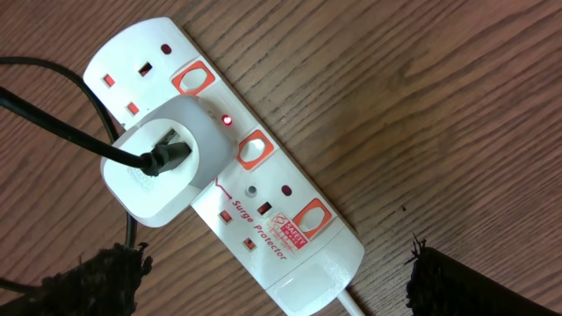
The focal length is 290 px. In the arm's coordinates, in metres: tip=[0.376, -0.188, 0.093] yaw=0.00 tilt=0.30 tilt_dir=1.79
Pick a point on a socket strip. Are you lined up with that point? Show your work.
Socket strip: pixel (281, 219)
Going straight down, the gripper lands at: (287, 198)
Gap right in the image ≈ -0.003 m
Gap up in the image ≈ -0.012 m
Image right, in the arm's axes = (cos(yaw), sin(yaw)) = (cos(0.00), sin(0.00)) = (1.000, 0.000)
Image up, in the arm's axes = (-sin(yaw), cos(yaw)) = (0.000, 1.000)
Move = gap right × image right + gap up × image up = -0.003 × (1.000, 0.000) + (-0.012) × (0.000, 1.000) = (-0.003, -0.012) m
New position = tip + move = (0.376, -0.188) + (-0.003, -0.012) = (0.373, -0.200) m
Length of the move = √((-0.003)² + (-0.012)²) = 0.012 m
Lined up (within 0.02 m)? 0.012 < 0.02, so yes
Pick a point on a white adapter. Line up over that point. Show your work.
White adapter: pixel (158, 197)
Going straight down, the gripper lands at: (287, 198)
Gap right in the image ≈ -0.062 m
Gap up in the image ≈ 0.008 m
Image right, in the arm's axes = (cos(yaw), sin(yaw)) = (cos(0.00), sin(0.00)) = (1.000, 0.000)
Image up, in the arm's axes = (-sin(yaw), cos(yaw)) = (0.000, 1.000)
Move = gap right × image right + gap up × image up = -0.062 × (1.000, 0.000) + 0.008 × (0.000, 1.000) = (-0.062, 0.008) m
New position = tip + move = (0.376, -0.188) + (-0.062, 0.008) = (0.314, -0.180) m
Length of the move = √((-0.062)² + 0.008²) = 0.063 m
Lined up to begin with (within 0.02 m)? 0.063 ≥ 0.02, so no
